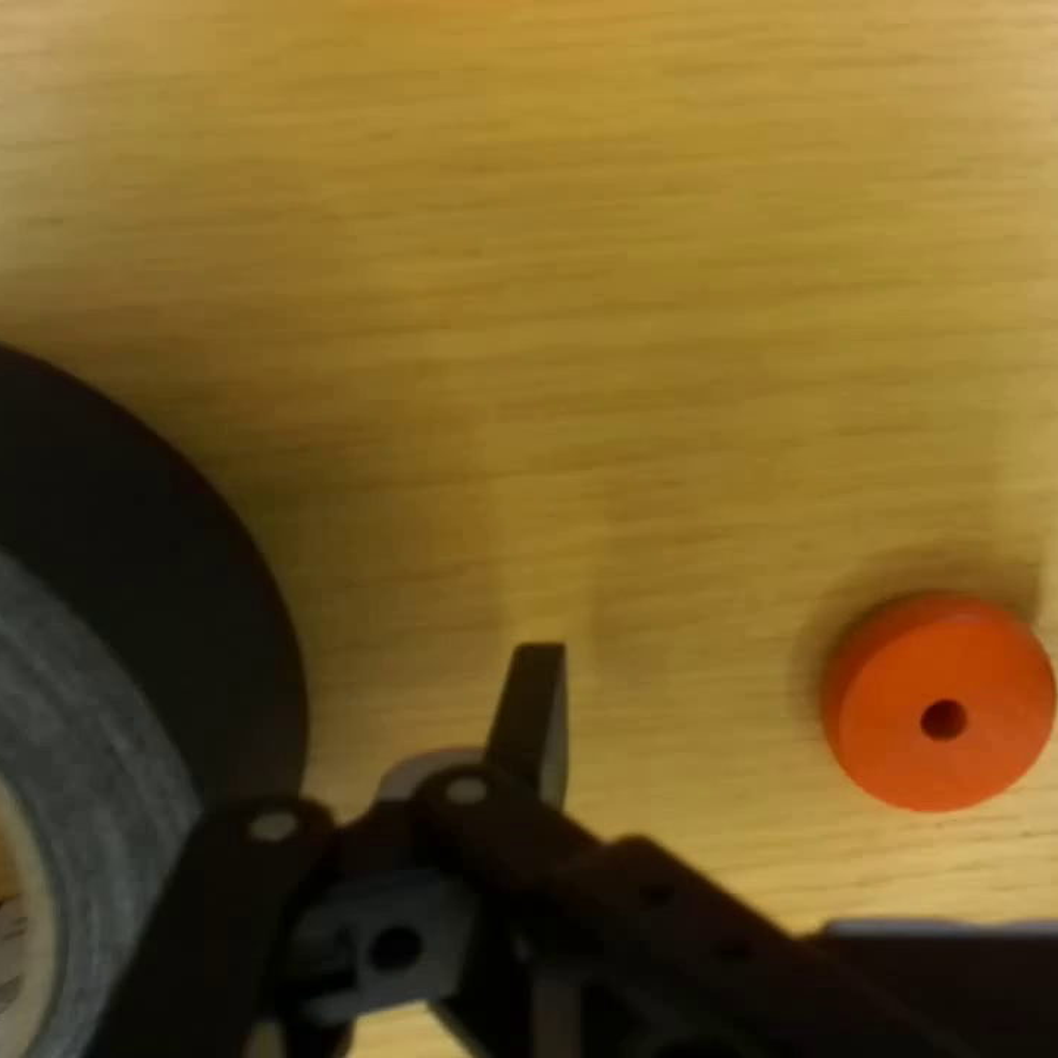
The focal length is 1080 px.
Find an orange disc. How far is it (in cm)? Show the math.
Pixel: (941, 681)
Edge pixels: (823, 702), (1055, 702)
Span in pixels = 1055 - 823 = 232 px
Real span ≈ 3.8 cm
Depth = focal length × real span / span in pixels = 1080 × 3.8 / 232 = 17.7 cm
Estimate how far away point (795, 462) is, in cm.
16.8
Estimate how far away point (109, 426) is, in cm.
14.9
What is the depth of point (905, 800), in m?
0.178
